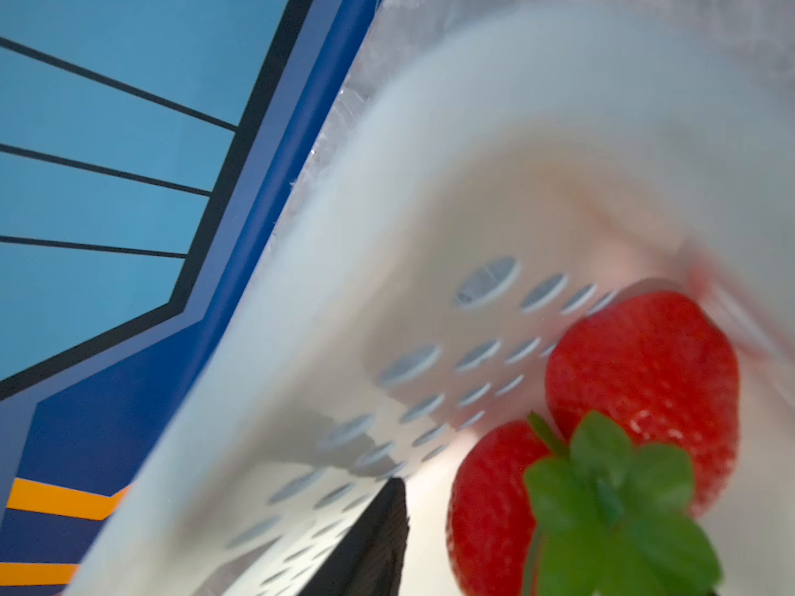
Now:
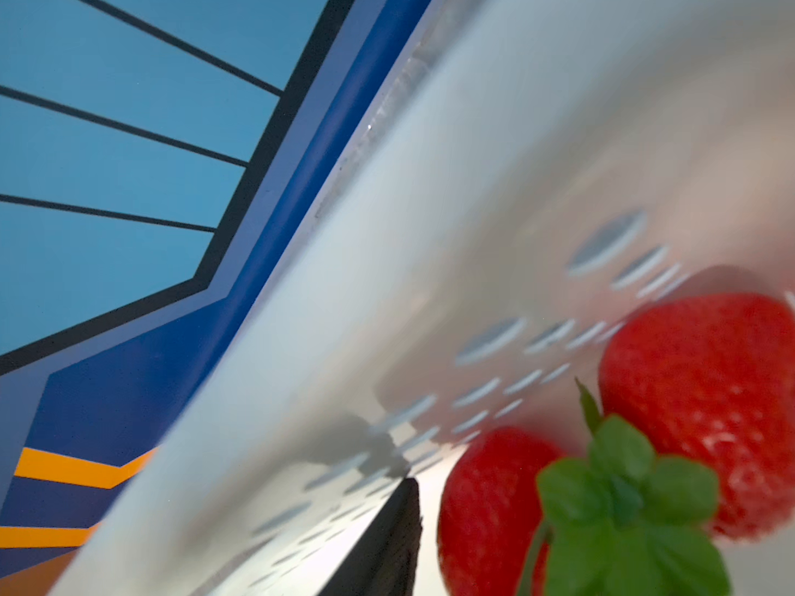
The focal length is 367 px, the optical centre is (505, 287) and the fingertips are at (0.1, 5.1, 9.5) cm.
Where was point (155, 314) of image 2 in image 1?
[137, 338]
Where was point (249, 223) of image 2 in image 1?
[217, 247]
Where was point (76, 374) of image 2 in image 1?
[63, 402]
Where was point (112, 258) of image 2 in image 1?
[91, 288]
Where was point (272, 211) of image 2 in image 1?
[238, 235]
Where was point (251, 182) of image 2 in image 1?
[215, 210]
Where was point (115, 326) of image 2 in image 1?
[99, 351]
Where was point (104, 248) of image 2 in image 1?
[83, 279]
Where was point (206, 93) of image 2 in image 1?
[167, 134]
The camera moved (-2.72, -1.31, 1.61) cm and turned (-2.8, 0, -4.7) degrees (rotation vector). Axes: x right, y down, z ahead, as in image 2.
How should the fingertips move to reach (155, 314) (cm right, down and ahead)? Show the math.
In image 1: (137, 338)
Lens distortion: small, but non-square pixels can throw off triangulation
Depth ~ 19.0 cm
Right of the camera = (x - centre x) * depth / focal length = (155 - 505) * 19.0 / 367 = -18.1 cm
Down from the camera = (y - centre y) * depth / focal length = (314 - 287) * 19.0 / 367 = 1.4 cm
Offset = (right, down, depth) - fingertips = (-18.1, 1.4, 19.0) - (0.1, 5.1, 9.5) = (-18.2, -3.7, 9.5) cm
Would closing now pinch that exact spot? no
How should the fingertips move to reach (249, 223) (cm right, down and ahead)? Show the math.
In image 1: (217, 247)
Lens distortion: small
Without the rotation = (217, 247) rotated by (2.8, 0, 4.7) degrees = (220, 205)
Parallax in x = 220 - 249 = -29 px
Pixels from centre = 220 - 505 = -285 px
Depth = (focal length * move right - pixels from centre * move ahead) / parallax = (367 * (-2.72) - (-285) * 1.61) / (-29) = (-998.24 - (-458.85)) / (-29) = -539.39 / (-29) = 18.6 cm
Right of the camera ~ -13.0 cm
Down from the camera ~ -3.0 cm
Offset = (right, down, depth) - fingertips = (-13.0, -3.0, 18.6) - (0.1, 5.1, 9.5) = (-13.1, -8.1, 9.1) cm
Would closing now pinch that exact spot? no
